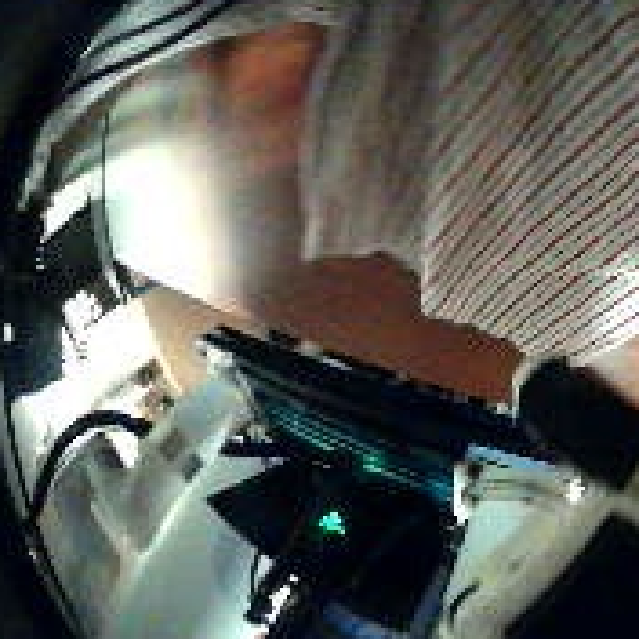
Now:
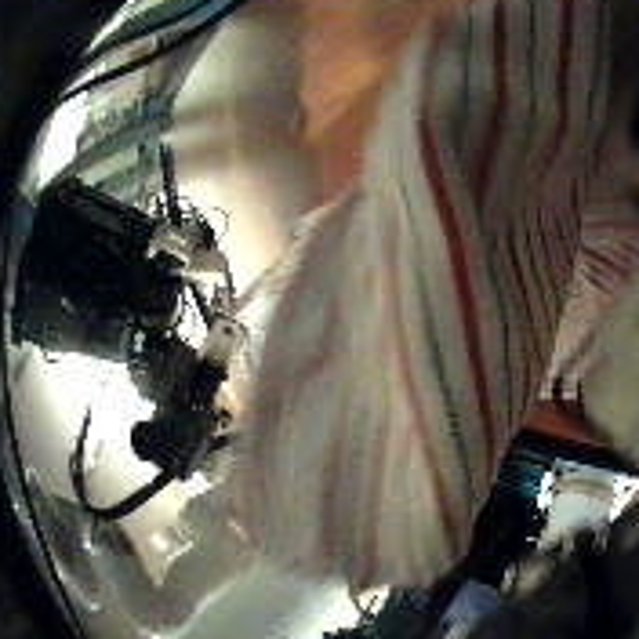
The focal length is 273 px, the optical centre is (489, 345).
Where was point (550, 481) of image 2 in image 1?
[464, 481]
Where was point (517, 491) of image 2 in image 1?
[427, 493]
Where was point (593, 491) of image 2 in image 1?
[529, 497]
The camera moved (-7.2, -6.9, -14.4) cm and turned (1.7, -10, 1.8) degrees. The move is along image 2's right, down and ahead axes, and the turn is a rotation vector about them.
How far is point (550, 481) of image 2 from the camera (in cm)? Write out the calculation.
Same point in image 1: (464, 481)
Lens distortion: too large to triangulate
Estimated depth ≈ 39.7 cm
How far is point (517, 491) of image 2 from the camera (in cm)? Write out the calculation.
Same point in image 1: (427, 493)
Lens distortion: too large to triangulate
Estimated depth ≈ 46.8 cm
